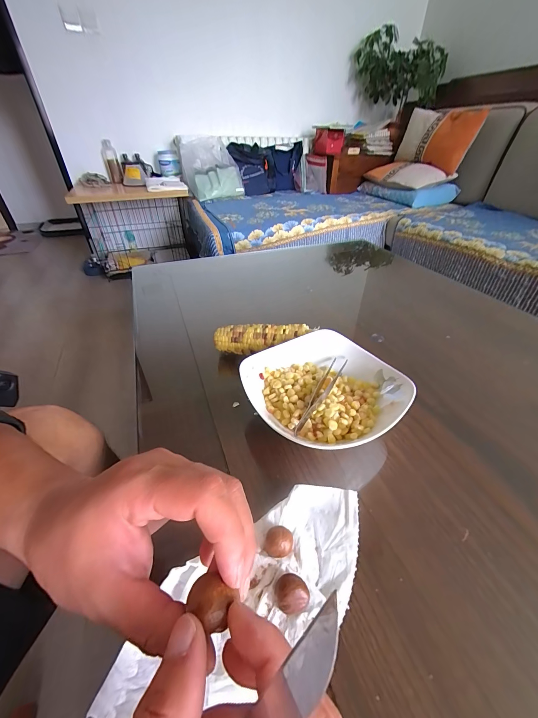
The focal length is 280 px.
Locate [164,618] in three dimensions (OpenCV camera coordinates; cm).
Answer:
(-4.8, 11.9, 13.0)

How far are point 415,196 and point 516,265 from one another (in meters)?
0.918

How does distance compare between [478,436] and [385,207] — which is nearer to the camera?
[478,436]

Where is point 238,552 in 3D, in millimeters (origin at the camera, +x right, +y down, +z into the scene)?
(-15, 92, 135)

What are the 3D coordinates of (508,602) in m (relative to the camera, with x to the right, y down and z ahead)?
(0.191, 0.194, 0.225)

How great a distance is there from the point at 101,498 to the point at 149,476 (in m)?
0.026

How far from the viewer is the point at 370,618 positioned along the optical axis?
21.8 centimetres

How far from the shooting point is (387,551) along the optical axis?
250 mm

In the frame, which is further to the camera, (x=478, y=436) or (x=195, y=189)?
(x=195, y=189)

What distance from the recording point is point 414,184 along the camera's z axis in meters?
1.764

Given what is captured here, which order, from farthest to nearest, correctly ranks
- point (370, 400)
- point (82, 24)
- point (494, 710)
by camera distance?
point (82, 24) > point (370, 400) > point (494, 710)

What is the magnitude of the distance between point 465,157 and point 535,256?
104.7cm

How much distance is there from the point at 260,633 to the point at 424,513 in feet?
0.773

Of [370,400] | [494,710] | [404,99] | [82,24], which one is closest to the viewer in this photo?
[494,710]

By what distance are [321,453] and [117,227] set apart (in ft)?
7.099

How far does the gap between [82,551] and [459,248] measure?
158.6 centimetres

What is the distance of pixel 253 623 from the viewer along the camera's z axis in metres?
0.117

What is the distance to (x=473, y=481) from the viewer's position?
0.309 meters

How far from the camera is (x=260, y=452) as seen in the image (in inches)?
13.91

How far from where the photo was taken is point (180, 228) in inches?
78.52

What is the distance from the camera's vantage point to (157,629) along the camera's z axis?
0.127 metres

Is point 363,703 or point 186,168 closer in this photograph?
point 363,703

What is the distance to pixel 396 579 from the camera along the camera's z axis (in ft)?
0.767
